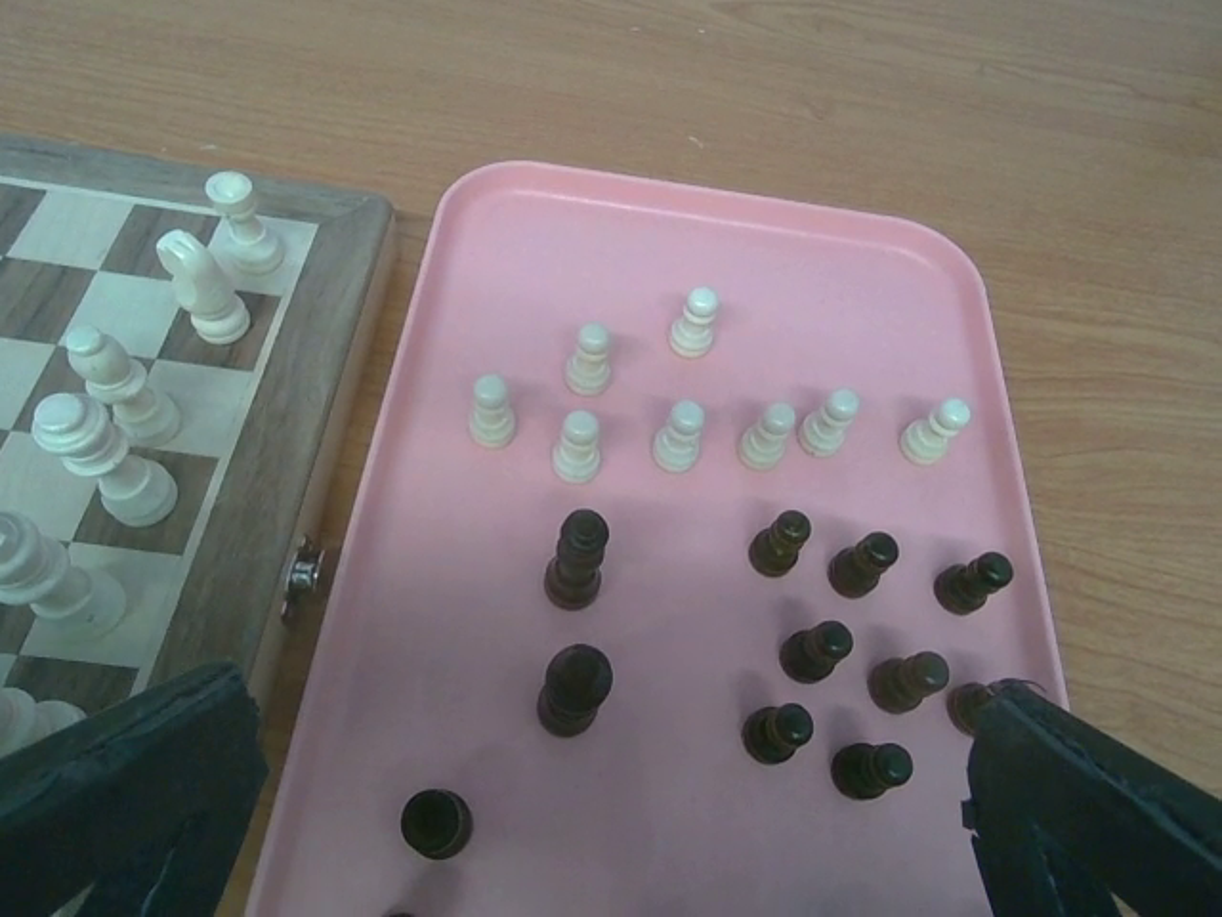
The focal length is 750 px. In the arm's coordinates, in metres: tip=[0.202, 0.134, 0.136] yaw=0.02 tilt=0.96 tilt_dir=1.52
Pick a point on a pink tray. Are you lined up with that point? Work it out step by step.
Pink tray: at (646, 812)
Spot straight below the gripper: (575, 802)
Offset right in the picture ≈ 0.019 m
Offset up in the picture ≈ -0.002 m
Picture right, in the arm's axes = (cos(yaw), sin(yaw)) = (cos(0.02), sin(0.02)) = (1.000, 0.020)
Picture up, in the arm's axes = (-sin(yaw), cos(yaw)) = (-0.020, 1.000)
Move = offset right × picture right + offset up × picture up = 0.019 × (1.000, 0.020) + (-0.002) × (-0.020, 1.000) = (0.019, -0.002) m
Goal = tip + move = (0.202, 0.134) + (0.019, -0.002) = (0.221, 0.132) m
Length of the move = √(0.019² + (-0.002)²) = 0.019 m
Lined up (within 0.02 m)? 0.019 < 0.02, so yes
